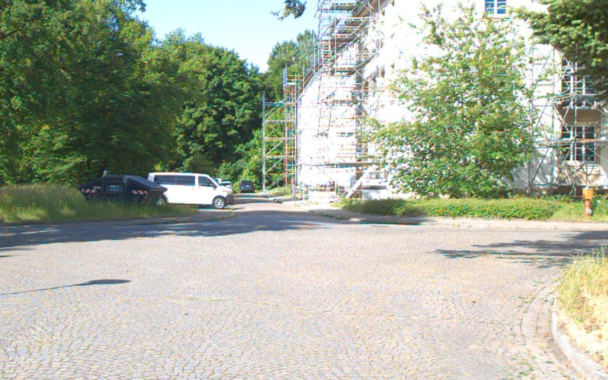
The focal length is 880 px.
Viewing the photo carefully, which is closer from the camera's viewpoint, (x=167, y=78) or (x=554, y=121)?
(x=554, y=121)

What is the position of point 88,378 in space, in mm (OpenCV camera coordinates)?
(-1660, 1386, 6705)

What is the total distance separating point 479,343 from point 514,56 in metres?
30.4

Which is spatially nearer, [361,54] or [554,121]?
[554,121]

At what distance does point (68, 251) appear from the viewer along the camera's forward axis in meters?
18.4

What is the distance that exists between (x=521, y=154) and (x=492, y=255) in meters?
21.0

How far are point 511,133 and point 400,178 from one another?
7099 mm

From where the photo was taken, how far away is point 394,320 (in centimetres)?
954

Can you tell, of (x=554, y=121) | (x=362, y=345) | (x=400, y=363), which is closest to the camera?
(x=400, y=363)

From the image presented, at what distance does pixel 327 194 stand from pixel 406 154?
15.8m

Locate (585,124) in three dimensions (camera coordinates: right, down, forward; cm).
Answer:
(1414, -319, 4598)

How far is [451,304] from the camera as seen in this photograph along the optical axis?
36.0 feet

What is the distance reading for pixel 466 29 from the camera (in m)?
45.2

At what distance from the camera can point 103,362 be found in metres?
7.22

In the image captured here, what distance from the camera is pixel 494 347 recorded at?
27.4 ft

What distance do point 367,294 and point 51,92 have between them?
140 ft

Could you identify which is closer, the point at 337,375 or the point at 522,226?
the point at 337,375

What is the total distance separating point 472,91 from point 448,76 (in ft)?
7.24

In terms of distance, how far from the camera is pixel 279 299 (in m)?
11.0

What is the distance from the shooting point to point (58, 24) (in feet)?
165

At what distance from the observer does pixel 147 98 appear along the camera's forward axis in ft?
221

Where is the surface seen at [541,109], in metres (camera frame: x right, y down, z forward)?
(11.91, -3.86, 45.61)

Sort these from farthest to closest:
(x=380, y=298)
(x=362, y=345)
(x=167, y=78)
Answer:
(x=167, y=78) > (x=380, y=298) > (x=362, y=345)
